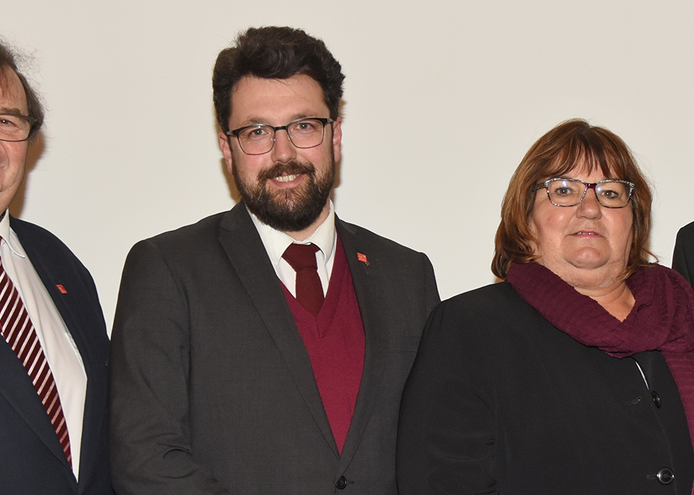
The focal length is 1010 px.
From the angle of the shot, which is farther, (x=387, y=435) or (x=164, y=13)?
(x=164, y=13)

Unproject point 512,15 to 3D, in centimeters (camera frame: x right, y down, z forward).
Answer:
(54, -76, 334)

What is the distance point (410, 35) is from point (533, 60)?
0.41m

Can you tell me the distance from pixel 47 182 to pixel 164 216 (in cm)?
39

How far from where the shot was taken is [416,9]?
3361mm

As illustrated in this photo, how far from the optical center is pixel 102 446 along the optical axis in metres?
2.39

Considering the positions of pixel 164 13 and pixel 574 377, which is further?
pixel 164 13

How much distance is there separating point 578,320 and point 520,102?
136 cm

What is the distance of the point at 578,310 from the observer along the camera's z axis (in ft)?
6.96

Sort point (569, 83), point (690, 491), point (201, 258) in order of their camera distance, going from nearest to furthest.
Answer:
point (690, 491) → point (201, 258) → point (569, 83)

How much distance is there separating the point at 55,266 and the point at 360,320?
811 mm

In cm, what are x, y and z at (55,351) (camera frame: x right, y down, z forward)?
(-68, 25, 245)

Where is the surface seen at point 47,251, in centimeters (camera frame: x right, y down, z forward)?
(-77, 1, 272)

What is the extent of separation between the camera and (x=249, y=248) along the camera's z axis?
2452 mm

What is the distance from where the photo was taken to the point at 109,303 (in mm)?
3429

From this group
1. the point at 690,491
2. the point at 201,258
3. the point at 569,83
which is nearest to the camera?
the point at 690,491

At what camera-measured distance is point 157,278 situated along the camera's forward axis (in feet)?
7.75

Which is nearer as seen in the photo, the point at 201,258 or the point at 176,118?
the point at 201,258

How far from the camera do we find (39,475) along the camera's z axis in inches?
88.1

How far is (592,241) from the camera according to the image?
2208 mm

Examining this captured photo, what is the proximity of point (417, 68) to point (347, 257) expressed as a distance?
1.01m

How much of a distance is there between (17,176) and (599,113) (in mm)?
1816

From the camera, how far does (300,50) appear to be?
2583 mm
